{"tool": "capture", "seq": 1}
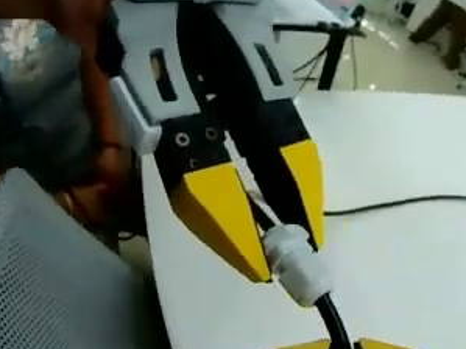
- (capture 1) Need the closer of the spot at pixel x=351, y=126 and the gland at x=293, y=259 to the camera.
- The gland at x=293, y=259.
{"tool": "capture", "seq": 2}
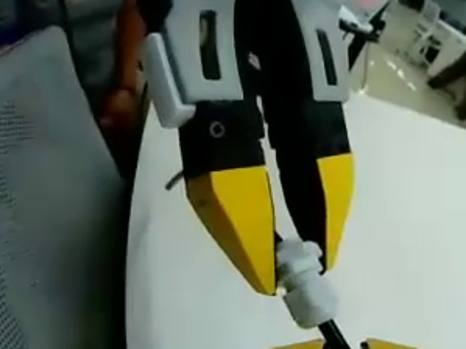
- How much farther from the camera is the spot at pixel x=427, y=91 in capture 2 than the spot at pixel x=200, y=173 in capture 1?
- 3.143 meters.
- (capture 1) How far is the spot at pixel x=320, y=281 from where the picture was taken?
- Approximately 0.112 meters.
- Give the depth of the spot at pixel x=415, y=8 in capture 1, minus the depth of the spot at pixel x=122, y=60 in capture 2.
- 2.612 meters.
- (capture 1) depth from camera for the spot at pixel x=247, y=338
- Approximately 0.281 meters.
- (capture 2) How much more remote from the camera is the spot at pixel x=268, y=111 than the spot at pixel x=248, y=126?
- Approximately 0.035 meters.
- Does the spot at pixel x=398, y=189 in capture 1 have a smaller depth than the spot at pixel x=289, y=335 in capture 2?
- Nope.
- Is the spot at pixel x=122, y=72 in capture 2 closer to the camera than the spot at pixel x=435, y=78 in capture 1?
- Yep.
